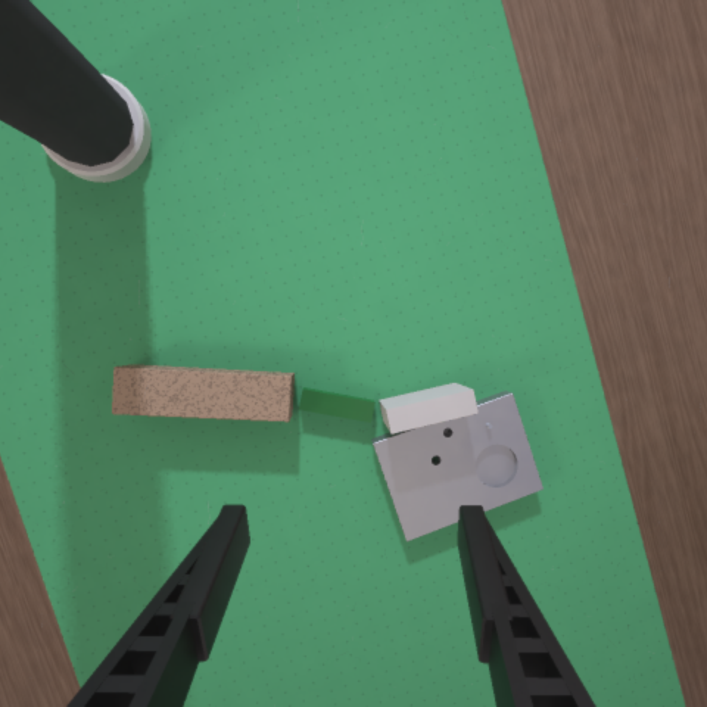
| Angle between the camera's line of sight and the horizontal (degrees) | 87 degrees |
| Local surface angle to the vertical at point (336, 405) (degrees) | 90 degrees |
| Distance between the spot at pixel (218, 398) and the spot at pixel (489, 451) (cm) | 26 cm |
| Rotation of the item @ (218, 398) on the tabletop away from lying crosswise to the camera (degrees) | 3 degrees |
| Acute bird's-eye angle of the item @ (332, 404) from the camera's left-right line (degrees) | 11 degrees |
